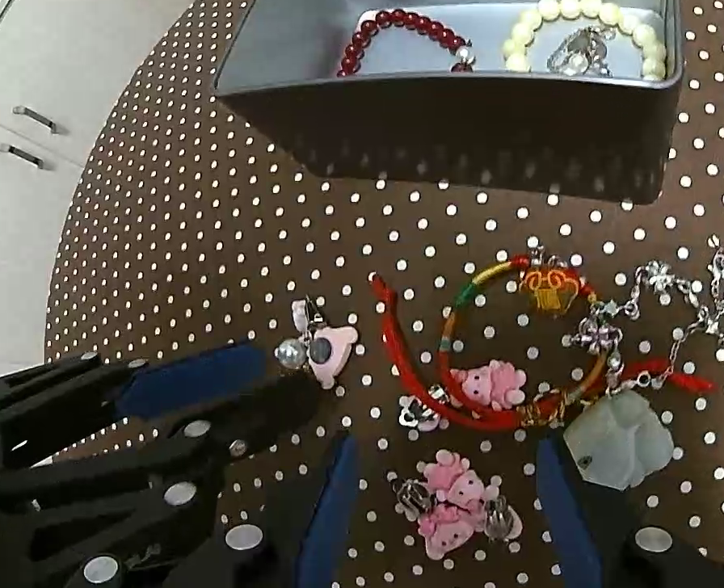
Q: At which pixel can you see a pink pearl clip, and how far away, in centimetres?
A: (317, 348), 17.3 cm
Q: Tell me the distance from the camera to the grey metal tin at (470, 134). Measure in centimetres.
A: 13.0 cm
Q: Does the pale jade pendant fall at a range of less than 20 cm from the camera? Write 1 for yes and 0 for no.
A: 1
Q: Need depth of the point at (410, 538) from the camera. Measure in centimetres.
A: 14.9 cm
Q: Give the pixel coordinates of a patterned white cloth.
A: I can't find the patterned white cloth in this picture.
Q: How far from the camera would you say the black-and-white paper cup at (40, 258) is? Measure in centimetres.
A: I can't see the black-and-white paper cup here.
